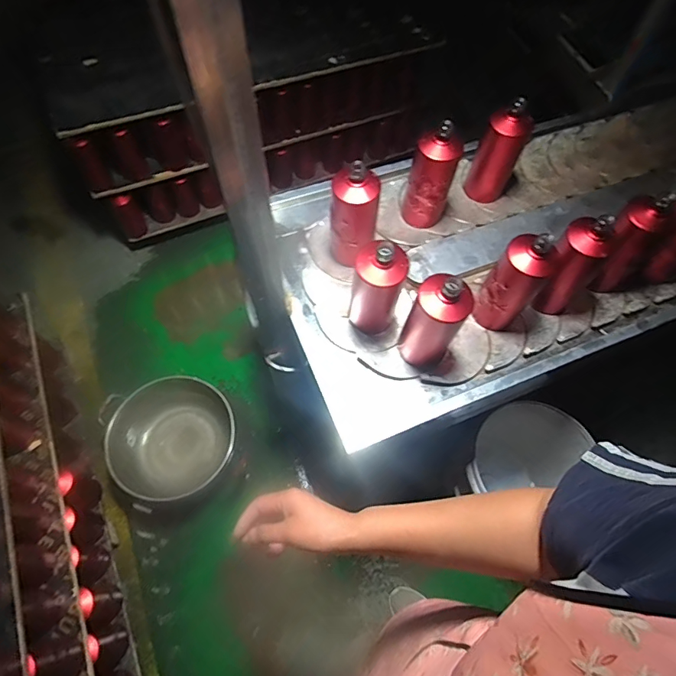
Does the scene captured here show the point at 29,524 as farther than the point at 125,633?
No

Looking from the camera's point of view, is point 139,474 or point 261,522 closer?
point 261,522

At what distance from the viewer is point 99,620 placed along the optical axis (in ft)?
3.31

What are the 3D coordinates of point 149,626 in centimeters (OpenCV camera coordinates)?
(-49.0, 75.0, 119.8)

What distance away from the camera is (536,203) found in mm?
984

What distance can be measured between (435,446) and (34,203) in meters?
1.54

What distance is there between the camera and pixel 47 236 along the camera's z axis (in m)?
1.63

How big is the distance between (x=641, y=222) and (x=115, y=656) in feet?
4.45

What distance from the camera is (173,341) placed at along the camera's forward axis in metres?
1.52

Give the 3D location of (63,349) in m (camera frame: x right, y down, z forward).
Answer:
(-0.819, 0.033, 1.374)

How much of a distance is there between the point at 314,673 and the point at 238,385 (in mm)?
800

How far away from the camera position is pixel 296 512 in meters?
0.50

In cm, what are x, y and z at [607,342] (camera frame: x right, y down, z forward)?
(48.0, 0.9, 82.1)

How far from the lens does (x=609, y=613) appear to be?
0.23 m

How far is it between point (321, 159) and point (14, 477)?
135.8 centimetres

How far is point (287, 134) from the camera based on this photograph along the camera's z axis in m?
1.55

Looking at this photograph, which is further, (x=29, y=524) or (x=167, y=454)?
(x=167, y=454)

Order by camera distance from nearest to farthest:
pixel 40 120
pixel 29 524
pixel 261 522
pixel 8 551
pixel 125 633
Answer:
pixel 261 522 → pixel 8 551 → pixel 29 524 → pixel 125 633 → pixel 40 120

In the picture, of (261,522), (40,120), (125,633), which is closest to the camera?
(261,522)

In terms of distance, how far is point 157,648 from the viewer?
1.19 meters

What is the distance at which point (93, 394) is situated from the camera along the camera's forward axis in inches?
55.14

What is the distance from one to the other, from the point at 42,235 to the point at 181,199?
522 mm

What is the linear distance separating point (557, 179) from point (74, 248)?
155.7cm
